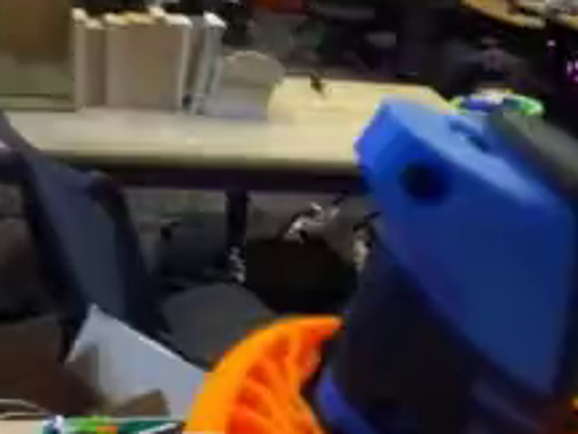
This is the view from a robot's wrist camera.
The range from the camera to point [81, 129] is 7.8 feet.
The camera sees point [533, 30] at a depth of 16.3 feet.
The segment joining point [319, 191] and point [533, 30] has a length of 10.0 feet.
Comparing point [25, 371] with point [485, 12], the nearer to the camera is point [25, 371].
